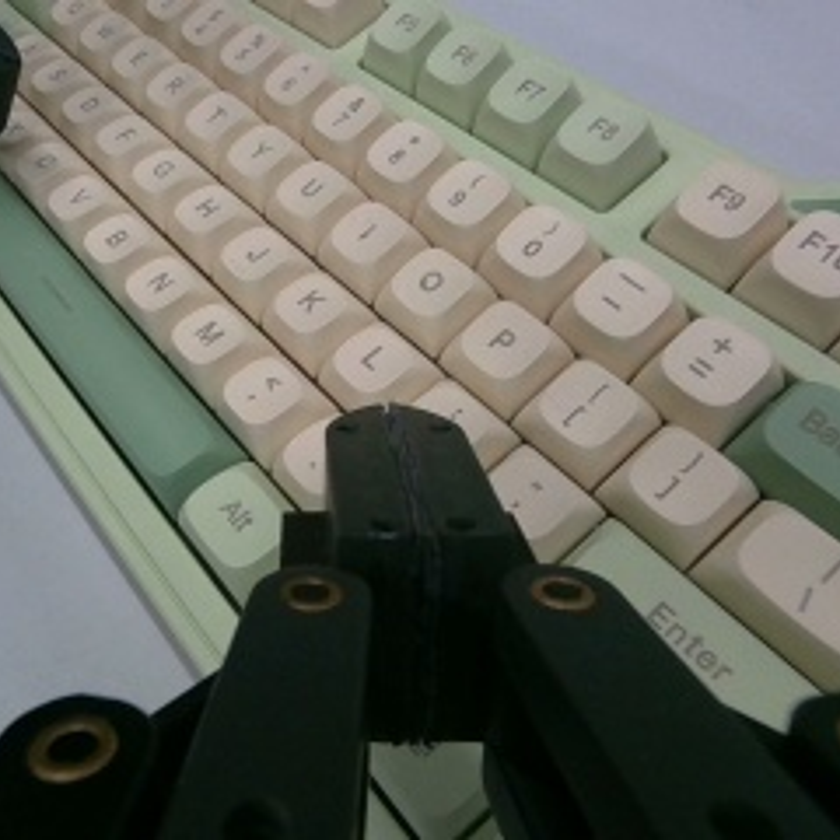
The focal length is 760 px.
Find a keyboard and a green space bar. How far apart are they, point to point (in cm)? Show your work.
Keyboard: at (309, 211), depth ≈ 16.1 cm
Green space bar: at (166, 428), depth ≈ 14.3 cm
Difference across the image ≈ 5.3 cm
Depth difference = 16.1 - 14.3 = 1.8 cm
Straight-line distance = √(difference across the image² + depth difference²) = √(5.3² + 1.8²) = 5.6 cm
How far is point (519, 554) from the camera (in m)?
0.073
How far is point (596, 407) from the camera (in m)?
0.126
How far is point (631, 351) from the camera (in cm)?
12.9
